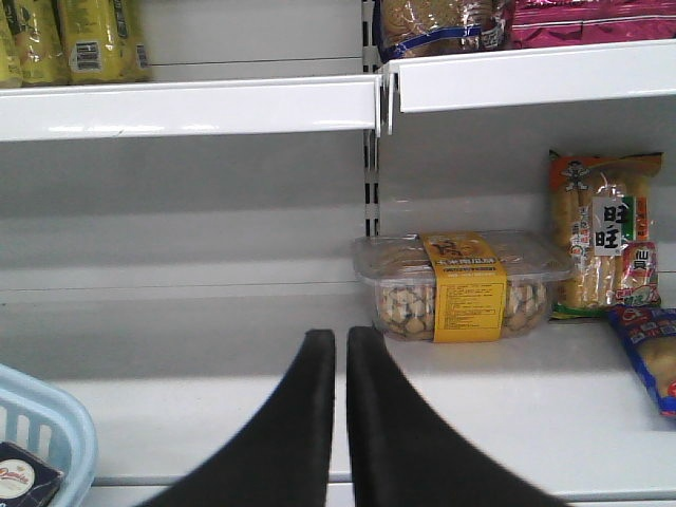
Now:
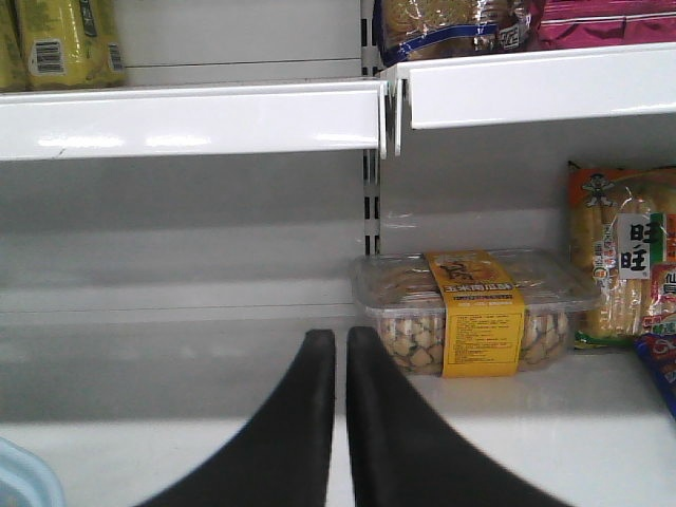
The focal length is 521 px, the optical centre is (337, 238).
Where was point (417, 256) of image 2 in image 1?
[413, 236]
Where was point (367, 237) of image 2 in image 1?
[367, 220]
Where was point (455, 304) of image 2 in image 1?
[445, 275]
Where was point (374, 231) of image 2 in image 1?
[374, 215]
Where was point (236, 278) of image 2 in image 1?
[248, 258]
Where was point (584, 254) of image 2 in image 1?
[563, 233]
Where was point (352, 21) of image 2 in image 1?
[354, 24]
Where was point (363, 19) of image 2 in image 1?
[364, 22]
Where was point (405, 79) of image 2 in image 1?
[396, 73]
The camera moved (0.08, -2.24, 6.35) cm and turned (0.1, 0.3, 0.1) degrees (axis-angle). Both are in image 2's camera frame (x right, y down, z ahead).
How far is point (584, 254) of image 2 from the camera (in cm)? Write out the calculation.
Same point in image 1: (563, 233)
Lens distortion: small
With the camera's turn undone = (563, 233) rotated by (-0.1, -0.3, -0.1) degrees = (560, 234)
Disparity in x = 560 - 584 = -24 px
Pixels from centre = 560 - 337 = 223 px
Depth = (focal length · move right - pixels from centre · move ahead) / disparity = (521 · 0.08 - 223 · 6.35) / (-24) = (41.68 - 1416.05) / (-24) = -1374.37 / (-24) = 57.3 cm
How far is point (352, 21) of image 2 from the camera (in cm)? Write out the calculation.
Same point in image 1: (354, 24)
Lens distortion: small
With the camera's turn undone = (354, 24) rotated by (-0.1, -0.3, -0.1) degrees = (351, 25)
Disparity in y = 25 - 21 = 4 px, too small to triangulate
Depth ≈ 56.8 cm
